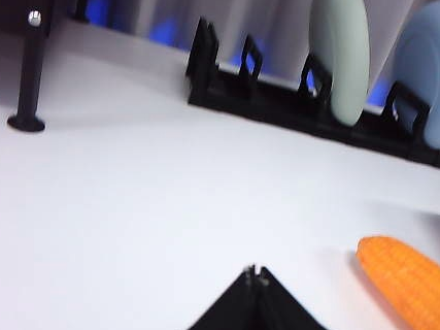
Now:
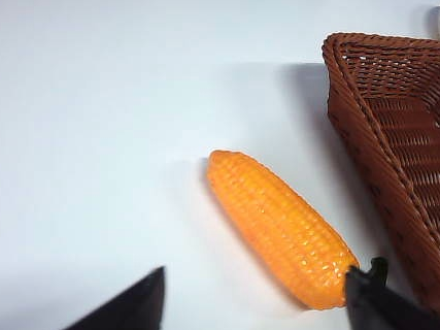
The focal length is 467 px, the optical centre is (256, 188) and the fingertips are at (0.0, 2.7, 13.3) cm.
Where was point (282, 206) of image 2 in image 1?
[434, 273]
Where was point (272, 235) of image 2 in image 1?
[425, 298]
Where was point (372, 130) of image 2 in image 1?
out of view
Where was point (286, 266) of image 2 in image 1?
out of view
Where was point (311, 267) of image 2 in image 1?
out of view
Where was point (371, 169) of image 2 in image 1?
out of view
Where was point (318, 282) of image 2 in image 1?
out of view
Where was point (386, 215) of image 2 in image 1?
out of view
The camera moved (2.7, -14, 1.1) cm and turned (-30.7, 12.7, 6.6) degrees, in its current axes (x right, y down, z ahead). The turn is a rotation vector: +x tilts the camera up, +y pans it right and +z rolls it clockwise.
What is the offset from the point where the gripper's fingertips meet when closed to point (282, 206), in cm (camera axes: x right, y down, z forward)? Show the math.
Same point in image 1: (434, 273)
Lens distortion: small
Without the rotation = (434, 273) rotated by (30.7, -12.7, -6.6) degrees = (321, 1)
Shift in y = 1 - 206 = -205 px
Pixels from centre = 1 - 188 = -187 px
Depth = (focal length · move down - pixels from centre · move ahead) / shift = (467 · (-14) - (-187) · 1.1) / (-205) = (-6538 - (-205.7)) / (-205) = -6332.3 / (-205) = 30.9 cm
Right of the camera = (x - centre x) · depth / focal length = (282 - 256) · 30.9 / 467 = 1.7 cm
Down from the camera = (y - centre y) · depth / focal length = (206 - 188) · 30.9 / 467 = 1.2 cm
Offset = (right, down, depth) - fingertips = (1.7, 1.2, 30.9) - (0.0, 2.7, 13.3) = (1.7, -1.5, 17.6) cm
Would closing now pinch that exact spot? no
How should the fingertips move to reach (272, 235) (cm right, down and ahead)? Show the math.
Same point in image 1: (425, 298)
Lens distortion: small
Without the rotation = (425, 298) rotated by (30.7, -12.7, -6.6) degrees = (313, 27)
Shift in y = 27 - 235 = -208 px
Pixels from centre = 27 - 188 = -161 px
Depth = (focal length · move down - pixels from centre · move ahead) / shift = (467 · (-14) - (-161) · 1.1) / (-208) = (-6538 - (-177.1)) / (-208) = -6360.9 / (-208) = 30.6 cm
Right of the camera = (x - centre x) · depth / focal length = (272 - 256) · 30.6 / 467 = 1.0 cm
Down from the camera = (y - centre y) · depth / focal length = (235 - 188) · 30.6 / 467 = 3.1 cm
Offset = (right, down, depth) - fingertips = (1.0, 3.1, 30.6) - (0.0, 2.7, 13.3) = (1.0, 0.4, 17.3) cm
Would closing now pinch that exact spot? no
